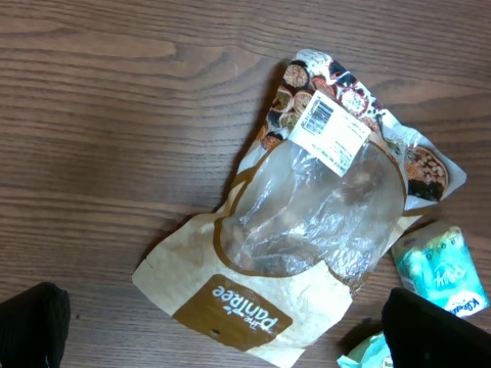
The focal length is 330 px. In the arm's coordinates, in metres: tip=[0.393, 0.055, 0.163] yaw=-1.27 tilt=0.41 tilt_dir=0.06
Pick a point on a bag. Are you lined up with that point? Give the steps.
Bag: pixel (255, 274)
Spot straight below the gripper: (200, 216)
Gap right in the picture ~ 0.035 m
Gap up in the picture ~ -0.033 m
Picture right, in the arm's axes = (cos(yaw), sin(yaw)) = (cos(-1.27), sin(-1.27)) = (0.296, -0.955)
Picture up, in the arm's axes = (-sin(yaw), cos(yaw)) = (0.955, 0.296)
Move = gap right * picture right + gap up * picture up = 0.035 * (0.296, -0.955) + (-0.033) * (0.955, 0.296) = (-0.021, -0.043) m
Target = tip + move = (0.393, 0.055) + (-0.021, -0.043) = (0.372, 0.012) m
Length of the move = sqrt((-0.021)**2 + (-0.043)**2) = 0.048 m
Lined up (within 0.02 m)? 0.048 >= 0.02, so no
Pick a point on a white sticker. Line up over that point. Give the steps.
White sticker: pixel (329, 133)
Spot straight below the gripper: (200, 216)
Gap right in the picture ~ 0.082 m
Gap up in the picture ~ 0.061 m
Picture right, in the arm's axes = (cos(yaw), sin(yaw)) = (cos(-1.27), sin(-1.27)) = (0.296, -0.955)
Picture up, in the arm's axes = (-sin(yaw), cos(yaw)) = (0.955, 0.296)
Move = gap right * picture right + gap up * picture up = 0.082 * (0.296, -0.955) + 0.061 * (0.955, 0.296) = (0.083, -0.060) m
Target = tip + move = (0.393, 0.055) + (0.083, -0.060) = (0.476, -0.005) m
Length of the move = sqrt(0.083**2 + (-0.060)**2) = 0.102 m
Lined up before the move (within 0.02 m)? 0.102 >= 0.02, so no
